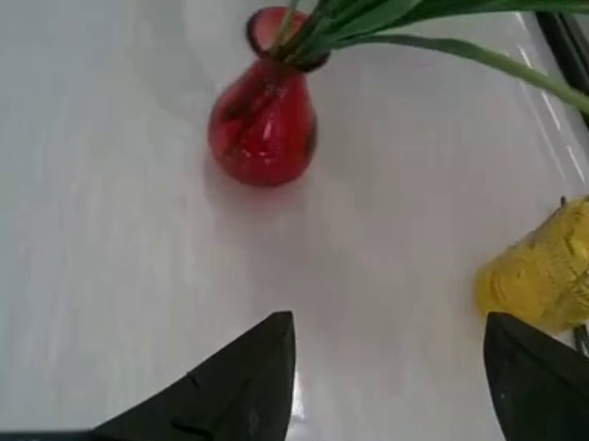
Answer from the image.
If the gripper were lined up over the yellow vase at column 579, row 269 but meant to reach the red vase at column 262, row 120, which way should it shift in the image, right or left? -> Left
If someone looks at this photo as it is, which side, left or right, should they search for the yellow vase at column 579, row 269? -> Right
